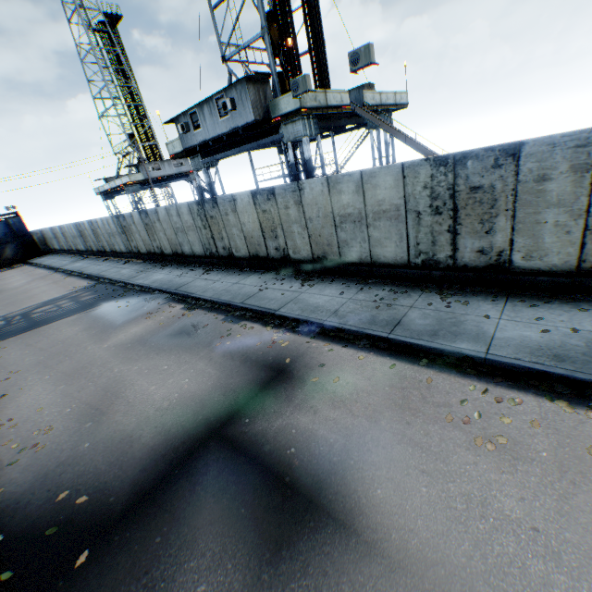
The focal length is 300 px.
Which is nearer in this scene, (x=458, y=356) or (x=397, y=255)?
(x=458, y=356)

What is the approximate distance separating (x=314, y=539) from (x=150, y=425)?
405 centimetres

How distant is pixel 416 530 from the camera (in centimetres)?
351

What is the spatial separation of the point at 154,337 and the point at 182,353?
2052mm

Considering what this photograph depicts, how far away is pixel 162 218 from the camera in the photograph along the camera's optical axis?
17.3 metres

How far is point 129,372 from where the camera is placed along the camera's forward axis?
820 centimetres

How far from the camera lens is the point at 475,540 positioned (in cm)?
331

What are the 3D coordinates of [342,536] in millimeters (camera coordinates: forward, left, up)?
(3611, -570, -2940)

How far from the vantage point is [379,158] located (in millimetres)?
22047

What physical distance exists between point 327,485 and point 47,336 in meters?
13.4

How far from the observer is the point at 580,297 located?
21.4 ft

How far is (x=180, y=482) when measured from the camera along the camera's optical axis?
476 cm

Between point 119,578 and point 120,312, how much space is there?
36.5 feet

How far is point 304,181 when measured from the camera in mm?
9953

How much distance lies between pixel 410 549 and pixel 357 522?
2.09ft

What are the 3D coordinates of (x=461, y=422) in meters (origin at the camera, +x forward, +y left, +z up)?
(4.67, -2.60, -1.99)

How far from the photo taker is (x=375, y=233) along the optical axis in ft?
30.1

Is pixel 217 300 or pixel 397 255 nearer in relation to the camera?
pixel 397 255

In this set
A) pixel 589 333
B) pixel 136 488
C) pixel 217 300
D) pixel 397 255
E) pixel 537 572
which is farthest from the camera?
pixel 217 300

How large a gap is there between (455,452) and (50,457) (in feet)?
24.3

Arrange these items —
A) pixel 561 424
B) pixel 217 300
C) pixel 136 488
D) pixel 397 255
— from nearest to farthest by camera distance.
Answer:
pixel 561 424, pixel 136 488, pixel 397 255, pixel 217 300

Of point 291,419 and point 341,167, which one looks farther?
point 341,167

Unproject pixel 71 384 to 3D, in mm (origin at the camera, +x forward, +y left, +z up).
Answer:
(8273, 6270, -2469)
